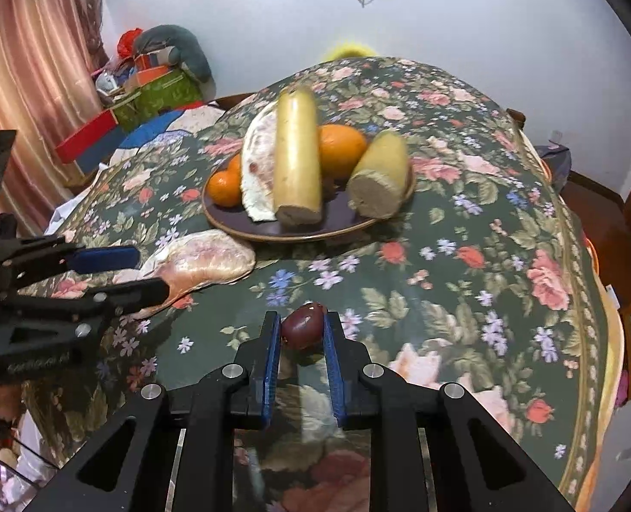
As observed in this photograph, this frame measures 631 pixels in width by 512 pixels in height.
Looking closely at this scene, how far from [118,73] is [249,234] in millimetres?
1933

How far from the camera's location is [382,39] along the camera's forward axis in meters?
0.97

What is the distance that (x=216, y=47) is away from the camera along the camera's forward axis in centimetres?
114.7

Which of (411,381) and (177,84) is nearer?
(411,381)

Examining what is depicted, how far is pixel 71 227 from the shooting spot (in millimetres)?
299

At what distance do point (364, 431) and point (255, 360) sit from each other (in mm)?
70

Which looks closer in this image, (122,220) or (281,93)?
(281,93)

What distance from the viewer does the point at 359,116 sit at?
1.152 ft

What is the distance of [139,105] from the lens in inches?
43.17

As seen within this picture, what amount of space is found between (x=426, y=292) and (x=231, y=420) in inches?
5.24

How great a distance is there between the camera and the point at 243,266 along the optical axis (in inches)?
7.03

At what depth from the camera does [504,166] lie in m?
0.26

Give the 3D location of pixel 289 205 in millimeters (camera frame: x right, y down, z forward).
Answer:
(-16, -32, 168)

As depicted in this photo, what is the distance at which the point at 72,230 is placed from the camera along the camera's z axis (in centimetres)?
28.8

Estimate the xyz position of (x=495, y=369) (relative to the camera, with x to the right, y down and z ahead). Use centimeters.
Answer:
(10.8, 6.6, 12.0)

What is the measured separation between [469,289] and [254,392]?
14.7 cm

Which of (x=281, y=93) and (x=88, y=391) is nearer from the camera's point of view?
(x=88, y=391)

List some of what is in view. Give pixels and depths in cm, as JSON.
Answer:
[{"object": "single dark red fruit", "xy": [302, 326], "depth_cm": 11.0}, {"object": "tablecloth", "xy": [479, 272], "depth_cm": 16.2}]
